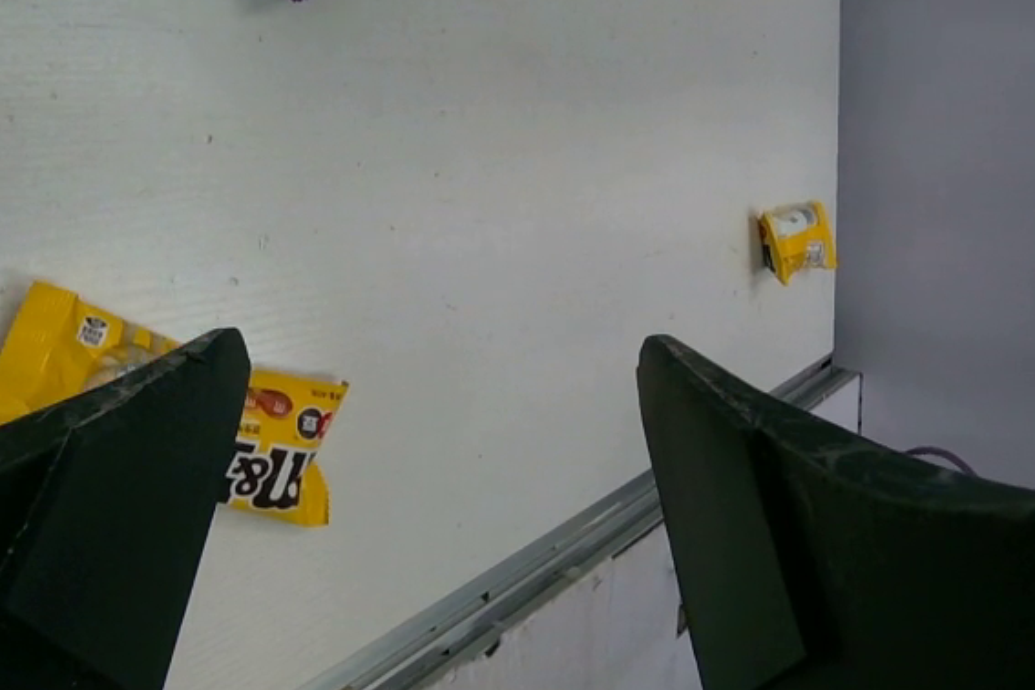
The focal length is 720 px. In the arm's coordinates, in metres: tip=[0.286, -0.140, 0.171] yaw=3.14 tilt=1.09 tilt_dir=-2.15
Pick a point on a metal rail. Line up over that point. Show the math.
Metal rail: pixel (533, 572)
Where the gripper would land: (141, 301)
Gap right in the picture ~ 0.233 m
Gap up in the picture ~ -0.183 m
Picture right, in the arm's axes = (cos(yaw), sin(yaw)) = (cos(3.14), sin(3.14)) = (-1.000, 0.002)
Picture up, in the arm's axes = (-sin(yaw), cos(yaw)) = (-0.002, -1.000)
Move = gap right * picture right + gap up * picture up = 0.233 * (-1.000, 0.002) + (-0.183) * (-0.002, -1.000) = (-0.233, 0.183) m
Target = tip + move = (0.286, -0.140) + (-0.233, 0.183) = (0.053, 0.043) m
Distance to move = sqrt((-0.233)**2 + 0.183**2) = 0.296 m
Already lined up (within 0.02 m)? 0.296 >= 0.02, so no
